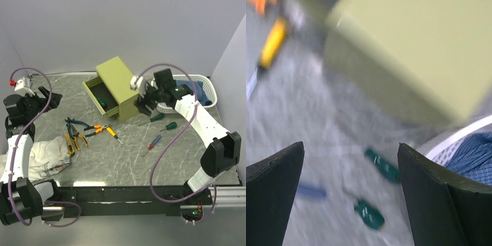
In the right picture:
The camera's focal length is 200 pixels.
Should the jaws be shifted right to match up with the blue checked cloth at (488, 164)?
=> Yes.
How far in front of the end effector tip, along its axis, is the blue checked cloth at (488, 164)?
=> 0.087 meters.
